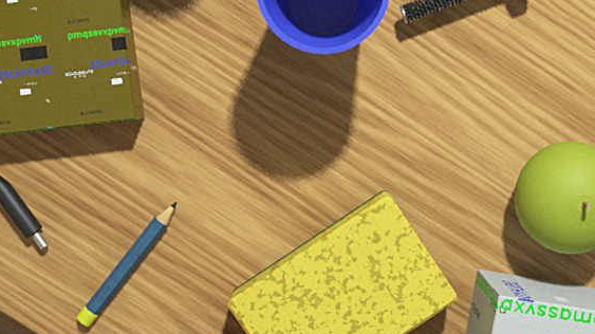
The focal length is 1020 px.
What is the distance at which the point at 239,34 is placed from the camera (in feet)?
1.996

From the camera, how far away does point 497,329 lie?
0.541m

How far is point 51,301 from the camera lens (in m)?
0.625

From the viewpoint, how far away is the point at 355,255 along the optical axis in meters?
0.583

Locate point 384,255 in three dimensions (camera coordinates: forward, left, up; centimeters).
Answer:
(58.2, -5.0, -5.1)

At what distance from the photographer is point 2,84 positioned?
0.586 metres

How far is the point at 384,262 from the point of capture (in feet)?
1.912

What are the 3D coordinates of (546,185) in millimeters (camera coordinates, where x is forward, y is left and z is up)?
(557, -138, -10)

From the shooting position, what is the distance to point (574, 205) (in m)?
0.552

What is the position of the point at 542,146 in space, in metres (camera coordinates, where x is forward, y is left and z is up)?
(0.609, -0.149, 0.013)

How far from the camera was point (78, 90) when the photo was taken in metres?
0.585

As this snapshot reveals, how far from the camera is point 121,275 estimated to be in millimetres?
613
